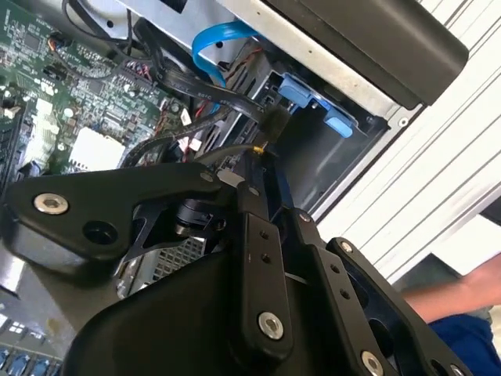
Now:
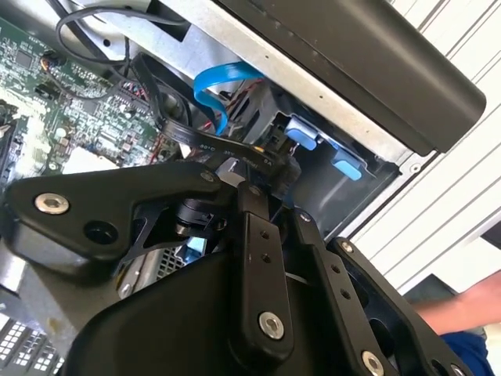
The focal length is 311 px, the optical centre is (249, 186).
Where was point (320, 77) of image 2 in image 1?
[309, 33]
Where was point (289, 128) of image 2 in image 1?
[282, 86]
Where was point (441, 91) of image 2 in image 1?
[424, 44]
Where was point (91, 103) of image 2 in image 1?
[96, 84]
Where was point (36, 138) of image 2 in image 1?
[45, 119]
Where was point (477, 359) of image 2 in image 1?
[483, 342]
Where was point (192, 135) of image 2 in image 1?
[191, 83]
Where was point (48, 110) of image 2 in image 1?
[55, 91]
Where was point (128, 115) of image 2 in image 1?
[132, 94]
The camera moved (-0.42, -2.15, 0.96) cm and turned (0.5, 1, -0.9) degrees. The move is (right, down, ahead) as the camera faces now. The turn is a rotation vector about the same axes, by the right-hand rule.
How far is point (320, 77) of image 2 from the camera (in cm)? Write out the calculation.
Same point in image 1: (309, 33)
Lens distortion: small
Corrected for the turn = (309, 33) rotated by (-0.5, -1, 0.9) degrees = (306, 38)
Parallax in y = 38 - 77 = -39 px
Pixels from centre = 38 - 186 = -148 px
Depth = (focal length · move down - pixels from centre · move ahead) / parallax = (311 · (-2.15) - (-148) · 0.96) / (-39) = (-668.65 - (-142.08)) / (-39) = -526.57 / (-39) = 13.5 cm
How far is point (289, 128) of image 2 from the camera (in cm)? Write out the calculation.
Same point in image 1: (282, 86)
Lens distortion: small
Corrected for the turn = (282, 86) rotated by (-0.5, -1, 0.9) degrees = (278, 90)
Parallax in y = 90 - 128 = -38 px
Pixels from centre = 90 - 186 = -96 px
Depth = (focal length · move down - pixels from centre · move ahead) / parallax = (311 · (-2.15) - (-96) · 0.96) / (-38) = (-668.65 - (-92.16)) / (-38) = -576.49 / (-38) = 15.2 cm
